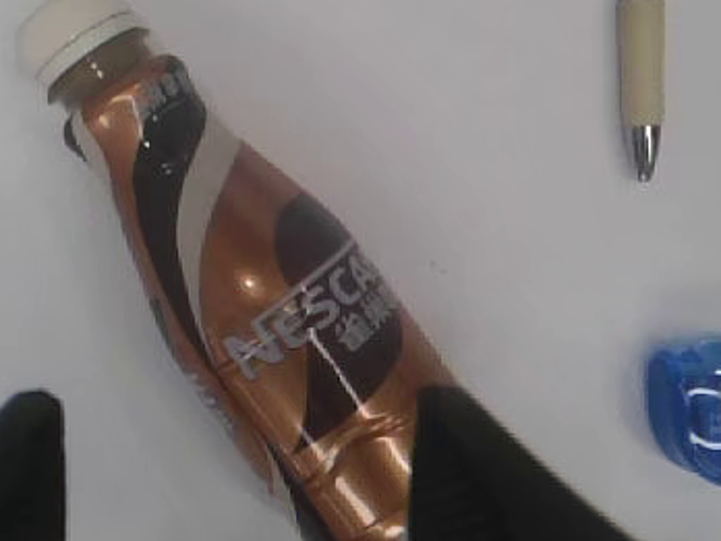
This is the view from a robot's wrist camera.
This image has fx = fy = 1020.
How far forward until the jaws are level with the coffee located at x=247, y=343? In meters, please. 0.117 meters.
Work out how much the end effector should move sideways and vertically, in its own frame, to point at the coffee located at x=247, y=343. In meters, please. Right 0.004 meters, then down 0.050 meters.
